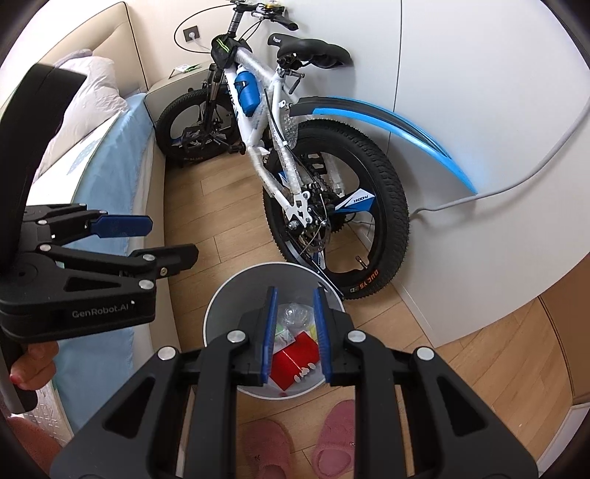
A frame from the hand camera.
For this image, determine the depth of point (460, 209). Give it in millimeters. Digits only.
296

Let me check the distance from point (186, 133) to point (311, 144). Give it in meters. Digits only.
0.443

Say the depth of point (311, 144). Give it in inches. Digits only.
18.0

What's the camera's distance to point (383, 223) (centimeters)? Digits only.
38.9

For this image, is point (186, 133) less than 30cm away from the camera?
No

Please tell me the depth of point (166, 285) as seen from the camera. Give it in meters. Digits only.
0.532

